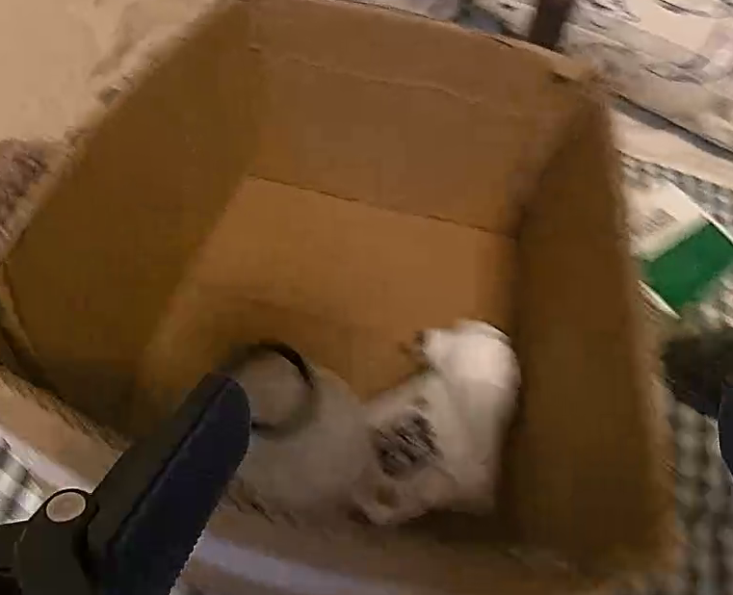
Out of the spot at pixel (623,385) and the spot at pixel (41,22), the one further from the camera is the spot at pixel (41,22).
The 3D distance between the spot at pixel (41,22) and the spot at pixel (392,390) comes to 387 millimeters.
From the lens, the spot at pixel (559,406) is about 255 millimeters away.
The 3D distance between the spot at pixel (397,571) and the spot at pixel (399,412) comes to 155 millimeters.
